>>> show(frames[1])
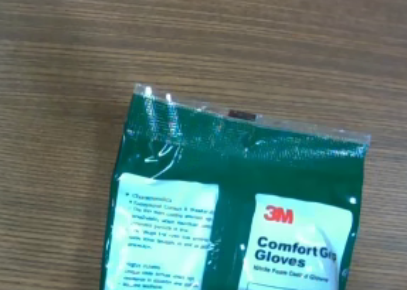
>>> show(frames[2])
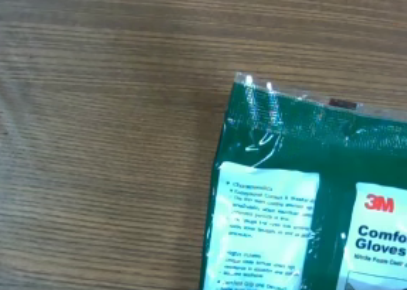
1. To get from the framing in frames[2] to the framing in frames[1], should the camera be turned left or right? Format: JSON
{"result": "right"}
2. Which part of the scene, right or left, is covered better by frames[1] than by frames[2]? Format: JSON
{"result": "right"}
